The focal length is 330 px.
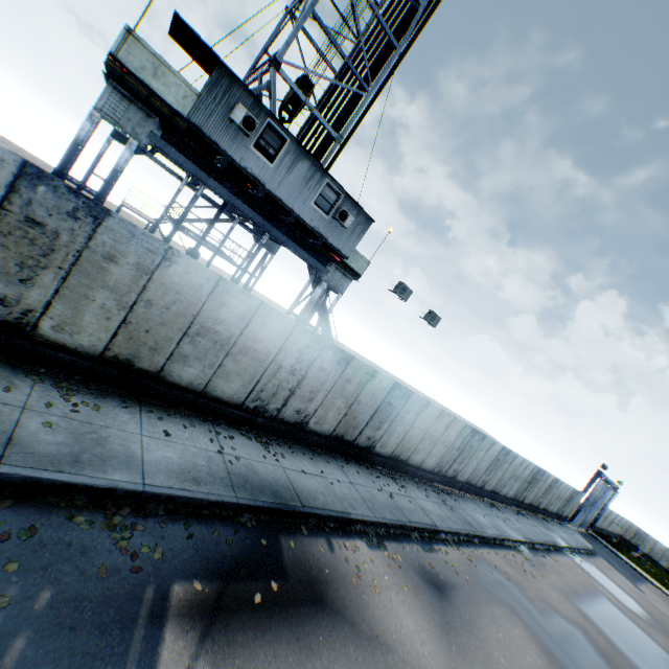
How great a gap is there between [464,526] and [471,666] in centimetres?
738

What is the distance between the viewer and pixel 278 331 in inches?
359

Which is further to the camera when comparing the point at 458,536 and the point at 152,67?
the point at 458,536

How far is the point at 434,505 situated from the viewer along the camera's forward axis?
45.5 feet

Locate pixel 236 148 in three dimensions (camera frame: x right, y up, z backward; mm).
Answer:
(-2940, 5582, -10062)

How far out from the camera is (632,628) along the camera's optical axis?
53.5 feet

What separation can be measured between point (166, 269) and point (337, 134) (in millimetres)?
11621

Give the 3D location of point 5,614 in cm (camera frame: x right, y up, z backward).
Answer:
(-339, -288, -345)

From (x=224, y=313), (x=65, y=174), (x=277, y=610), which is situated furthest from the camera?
(x=65, y=174)

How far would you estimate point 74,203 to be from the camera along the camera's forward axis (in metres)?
6.05

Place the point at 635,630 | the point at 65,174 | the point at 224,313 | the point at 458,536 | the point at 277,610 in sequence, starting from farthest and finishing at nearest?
the point at 635,630
the point at 458,536
the point at 65,174
the point at 224,313
the point at 277,610

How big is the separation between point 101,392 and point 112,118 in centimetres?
785

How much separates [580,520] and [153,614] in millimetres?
45722

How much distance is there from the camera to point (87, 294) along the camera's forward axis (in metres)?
6.68

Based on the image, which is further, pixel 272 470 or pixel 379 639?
pixel 272 470

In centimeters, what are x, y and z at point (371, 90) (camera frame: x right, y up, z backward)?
(167, 1096, -1502)

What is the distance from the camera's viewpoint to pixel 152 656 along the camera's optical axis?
3873 mm

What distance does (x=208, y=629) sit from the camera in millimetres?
4504

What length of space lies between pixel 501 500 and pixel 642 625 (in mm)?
8267

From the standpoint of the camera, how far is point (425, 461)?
15.6 m

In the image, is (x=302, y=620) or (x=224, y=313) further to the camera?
(x=224, y=313)

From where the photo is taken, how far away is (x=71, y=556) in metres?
4.28

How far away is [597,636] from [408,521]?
372 inches
